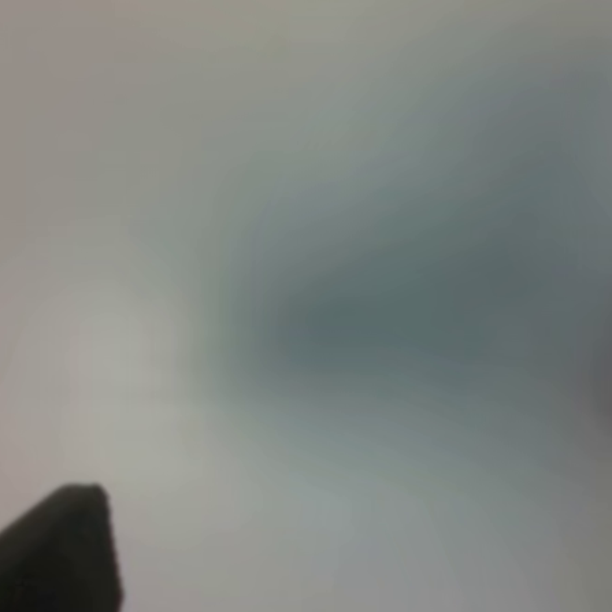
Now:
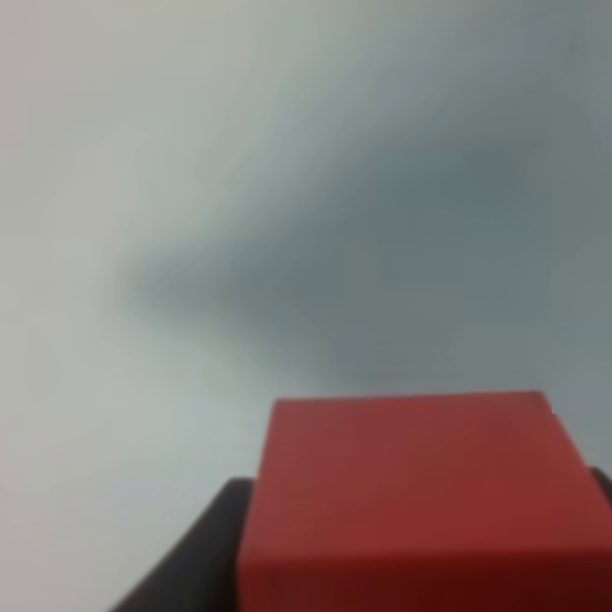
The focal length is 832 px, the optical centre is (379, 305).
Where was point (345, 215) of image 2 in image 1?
out of view
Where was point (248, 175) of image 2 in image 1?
out of view
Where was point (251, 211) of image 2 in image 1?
out of view
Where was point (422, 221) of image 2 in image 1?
out of view
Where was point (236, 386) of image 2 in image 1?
out of view
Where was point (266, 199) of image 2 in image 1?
out of view
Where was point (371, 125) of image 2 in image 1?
out of view
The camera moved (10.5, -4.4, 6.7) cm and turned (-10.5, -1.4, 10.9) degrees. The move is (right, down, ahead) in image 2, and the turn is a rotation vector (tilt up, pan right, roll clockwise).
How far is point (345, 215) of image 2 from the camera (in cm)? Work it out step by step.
In image 1: out of view, so can't triangulate
Depth: about 16.4 cm
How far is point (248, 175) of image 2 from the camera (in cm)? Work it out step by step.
In image 1: out of view, so can't triangulate
Depth: about 16.0 cm
